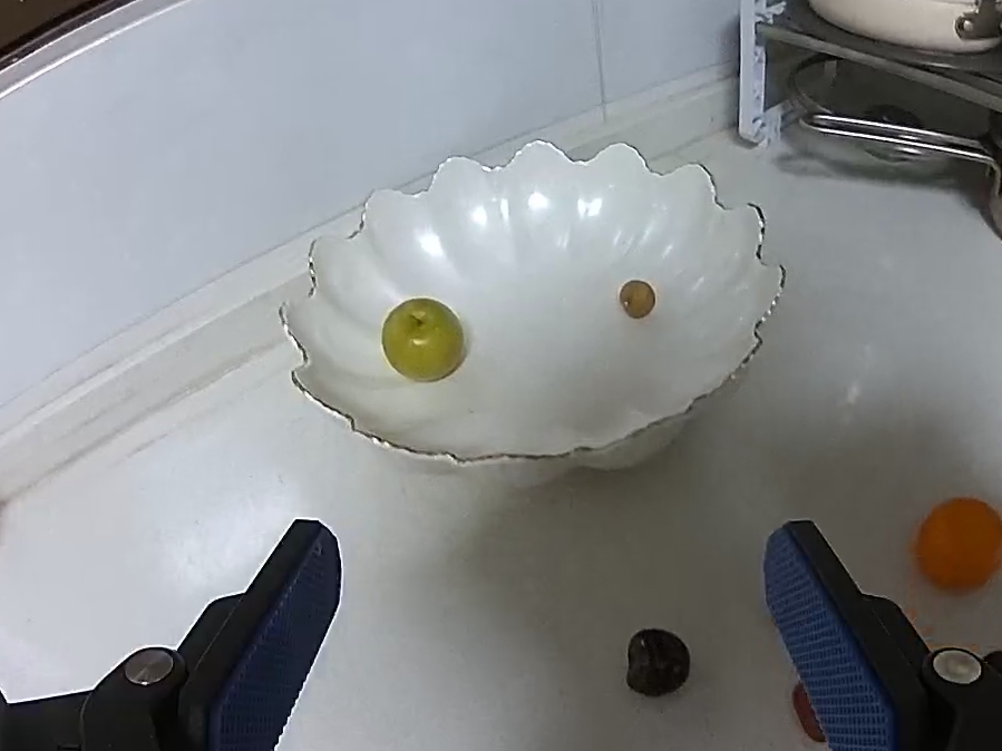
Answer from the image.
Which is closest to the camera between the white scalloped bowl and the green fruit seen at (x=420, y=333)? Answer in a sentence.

The green fruit sits closer.

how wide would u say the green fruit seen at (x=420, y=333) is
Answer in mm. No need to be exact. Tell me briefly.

48 mm, roughly.

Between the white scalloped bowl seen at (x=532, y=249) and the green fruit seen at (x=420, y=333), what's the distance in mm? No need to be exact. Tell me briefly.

~134 mm

